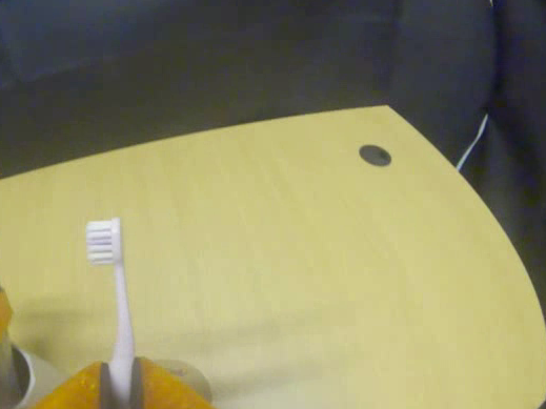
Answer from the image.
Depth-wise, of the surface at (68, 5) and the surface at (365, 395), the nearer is the surface at (365, 395).
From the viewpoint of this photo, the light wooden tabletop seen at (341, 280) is 16 inches away.
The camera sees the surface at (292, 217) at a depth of 19 inches.
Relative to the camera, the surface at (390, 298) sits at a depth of 15 inches.
